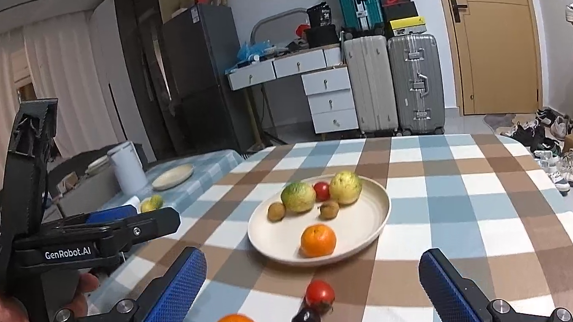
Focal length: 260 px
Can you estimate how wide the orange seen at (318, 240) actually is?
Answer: 0.042 meters
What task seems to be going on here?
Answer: Picking up fruit and vegetables and putting them on a plate
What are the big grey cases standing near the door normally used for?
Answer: They are used for carrying clothes and other belongings when travelling.
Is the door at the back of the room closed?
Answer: Yes, it is closed.
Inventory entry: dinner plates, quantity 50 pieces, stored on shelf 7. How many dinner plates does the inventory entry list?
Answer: 50 pieces
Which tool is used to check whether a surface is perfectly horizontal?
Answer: A spirit level
